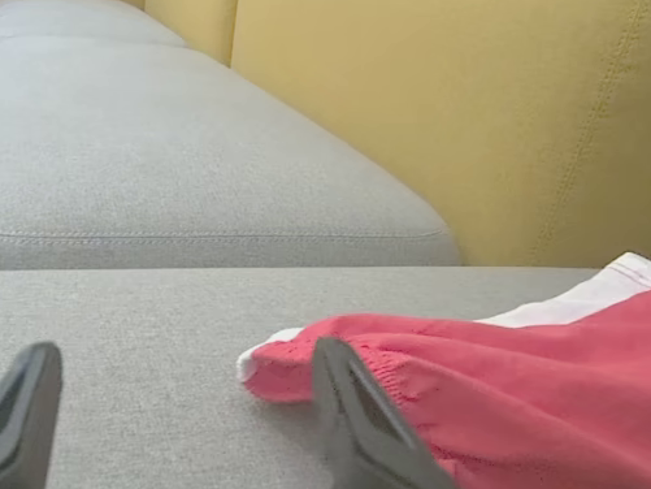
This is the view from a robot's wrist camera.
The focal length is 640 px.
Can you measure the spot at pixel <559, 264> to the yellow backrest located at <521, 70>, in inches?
8.1 in
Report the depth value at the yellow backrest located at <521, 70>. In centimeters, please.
73.6 cm
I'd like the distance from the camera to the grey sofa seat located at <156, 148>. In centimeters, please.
69.2 cm
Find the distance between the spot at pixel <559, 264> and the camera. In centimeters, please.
73.9 cm
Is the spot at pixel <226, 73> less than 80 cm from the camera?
no
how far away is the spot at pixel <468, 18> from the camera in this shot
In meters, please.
0.816 m
